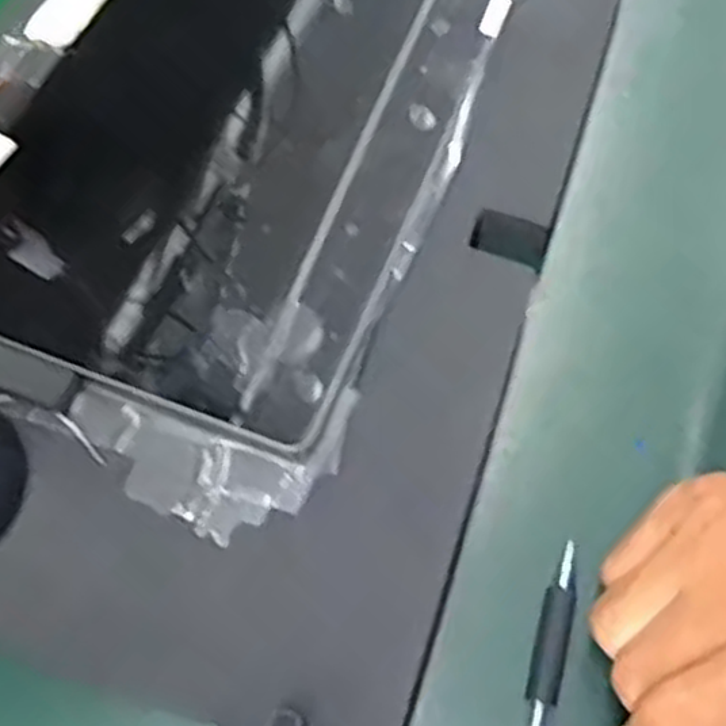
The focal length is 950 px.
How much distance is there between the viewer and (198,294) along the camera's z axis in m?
0.84

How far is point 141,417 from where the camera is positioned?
0.34 meters

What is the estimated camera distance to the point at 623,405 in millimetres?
367

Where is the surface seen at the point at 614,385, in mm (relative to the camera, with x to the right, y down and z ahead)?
(99, 7, 370)

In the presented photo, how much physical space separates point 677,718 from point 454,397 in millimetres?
120

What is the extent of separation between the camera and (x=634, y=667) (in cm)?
28.9

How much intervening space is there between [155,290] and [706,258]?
54.4 cm

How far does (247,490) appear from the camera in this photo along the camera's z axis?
0.33 meters

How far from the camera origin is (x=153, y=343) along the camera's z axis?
2.680ft

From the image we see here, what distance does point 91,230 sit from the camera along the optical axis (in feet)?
2.72

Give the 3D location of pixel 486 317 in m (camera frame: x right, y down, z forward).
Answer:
(0.045, -0.018, 0.343)

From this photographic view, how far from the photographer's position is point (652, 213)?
0.40m

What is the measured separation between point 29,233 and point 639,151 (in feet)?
1.29

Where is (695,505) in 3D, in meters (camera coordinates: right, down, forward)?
(0.107, 0.044, 0.305)

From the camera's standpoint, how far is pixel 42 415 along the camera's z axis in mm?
340
